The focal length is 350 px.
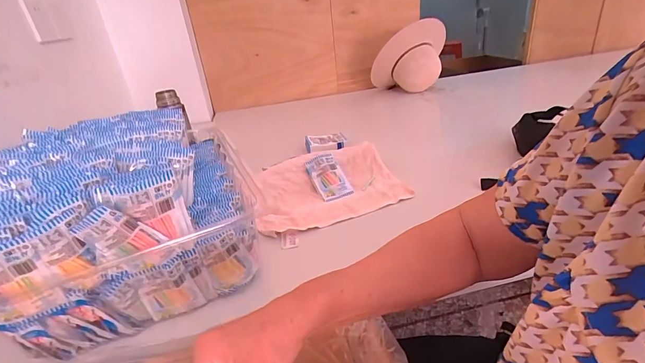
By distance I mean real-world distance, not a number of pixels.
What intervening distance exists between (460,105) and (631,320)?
1.380 m

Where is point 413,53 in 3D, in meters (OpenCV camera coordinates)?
(0.335, -0.470, 1.270)

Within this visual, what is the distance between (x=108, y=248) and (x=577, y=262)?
0.431 metres

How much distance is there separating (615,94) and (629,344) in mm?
157

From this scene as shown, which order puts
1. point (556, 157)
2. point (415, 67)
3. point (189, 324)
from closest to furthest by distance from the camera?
1. point (556, 157)
2. point (189, 324)
3. point (415, 67)

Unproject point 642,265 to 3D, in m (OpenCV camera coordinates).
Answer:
(0.184, 0.048, 0.198)

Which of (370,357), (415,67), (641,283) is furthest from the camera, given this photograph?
(415,67)

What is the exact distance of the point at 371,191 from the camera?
0.700 m

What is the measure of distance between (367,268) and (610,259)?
0.602 feet

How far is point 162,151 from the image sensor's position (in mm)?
538

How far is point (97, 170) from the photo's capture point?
0.480 metres

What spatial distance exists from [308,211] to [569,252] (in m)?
0.454

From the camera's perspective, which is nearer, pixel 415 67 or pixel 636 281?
pixel 636 281

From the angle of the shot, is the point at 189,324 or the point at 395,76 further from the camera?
the point at 395,76

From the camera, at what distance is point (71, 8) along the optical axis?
1037mm

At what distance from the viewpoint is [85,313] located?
1.347 ft

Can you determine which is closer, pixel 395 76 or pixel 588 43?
pixel 395 76

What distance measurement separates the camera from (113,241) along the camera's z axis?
1.238 feet

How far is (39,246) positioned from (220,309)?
22.4cm

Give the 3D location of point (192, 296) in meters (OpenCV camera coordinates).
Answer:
(-0.170, 0.150, 0.458)

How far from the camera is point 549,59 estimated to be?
1.613 metres

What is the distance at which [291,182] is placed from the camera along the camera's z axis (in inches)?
28.55

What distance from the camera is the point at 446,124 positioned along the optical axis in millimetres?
1480
